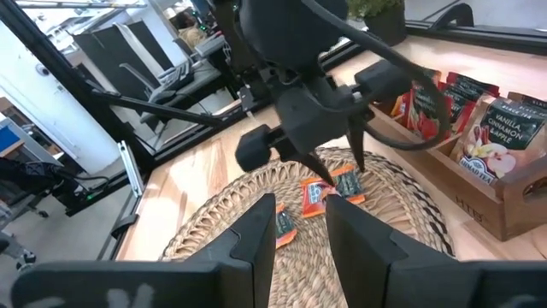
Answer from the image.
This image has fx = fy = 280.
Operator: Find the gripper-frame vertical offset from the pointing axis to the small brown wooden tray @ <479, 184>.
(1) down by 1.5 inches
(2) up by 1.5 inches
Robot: 1
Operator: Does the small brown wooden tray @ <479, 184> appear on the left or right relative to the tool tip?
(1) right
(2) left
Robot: 1
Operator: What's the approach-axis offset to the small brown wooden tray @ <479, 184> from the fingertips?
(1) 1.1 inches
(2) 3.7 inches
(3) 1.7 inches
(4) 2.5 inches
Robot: 2
